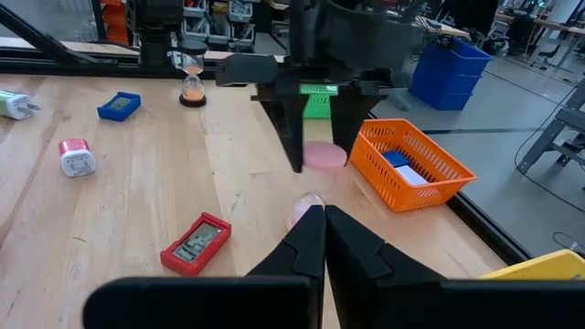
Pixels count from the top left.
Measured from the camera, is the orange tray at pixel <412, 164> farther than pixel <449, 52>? nope
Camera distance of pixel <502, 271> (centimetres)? 25.5 centimetres, roughly.
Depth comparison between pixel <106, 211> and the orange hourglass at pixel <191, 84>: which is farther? That would be the orange hourglass at pixel <191, 84>.
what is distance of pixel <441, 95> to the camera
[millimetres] Around 2641 millimetres.
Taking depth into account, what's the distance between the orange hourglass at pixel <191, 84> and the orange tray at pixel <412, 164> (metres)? The distance is about 0.379 metres.
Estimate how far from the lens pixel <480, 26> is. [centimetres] The depth is 398.8 centimetres.
